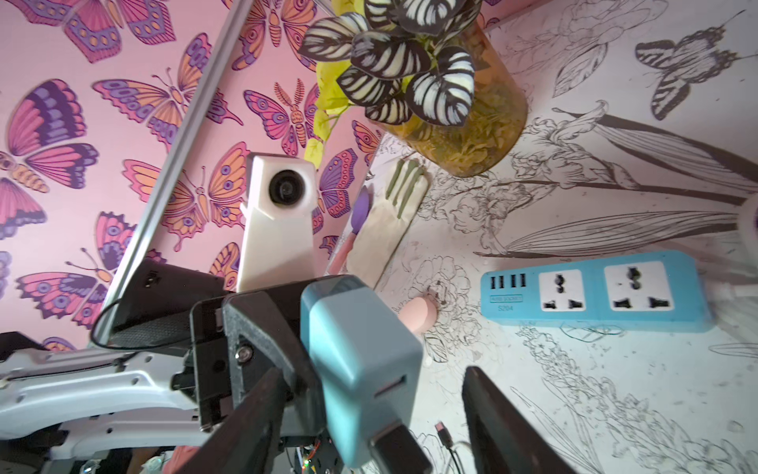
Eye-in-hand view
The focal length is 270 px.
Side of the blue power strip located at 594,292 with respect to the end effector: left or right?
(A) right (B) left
(A) right
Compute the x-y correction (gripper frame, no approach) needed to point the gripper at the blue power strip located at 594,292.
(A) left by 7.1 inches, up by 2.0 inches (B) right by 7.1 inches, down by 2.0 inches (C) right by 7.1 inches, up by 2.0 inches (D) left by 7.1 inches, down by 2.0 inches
(B) right by 7.1 inches, down by 2.0 inches
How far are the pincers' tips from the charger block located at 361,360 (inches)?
0.9 inches
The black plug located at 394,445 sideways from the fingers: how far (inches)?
right by 0.3 inches
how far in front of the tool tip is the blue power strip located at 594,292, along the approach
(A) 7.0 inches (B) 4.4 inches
(B) 4.4 inches
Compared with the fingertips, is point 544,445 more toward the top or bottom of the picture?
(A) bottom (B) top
(A) bottom
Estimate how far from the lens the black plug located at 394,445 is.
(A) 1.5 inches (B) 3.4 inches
(B) 3.4 inches
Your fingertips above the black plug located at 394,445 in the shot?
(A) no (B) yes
(B) yes
